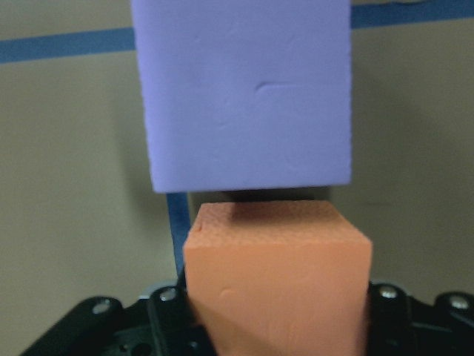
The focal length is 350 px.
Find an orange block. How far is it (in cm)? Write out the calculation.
Location: (277, 270)
Endpoints: (187, 278), (368, 278)
Apparent size = 368 - 187 = 181 px
True size ≈ 5.5 cm
Distance from the camera = focal length · true size / apparent size = 350 · 5.5 / 181 = 10.6 cm
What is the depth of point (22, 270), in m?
0.18
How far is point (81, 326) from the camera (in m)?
0.09
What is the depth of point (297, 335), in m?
0.11
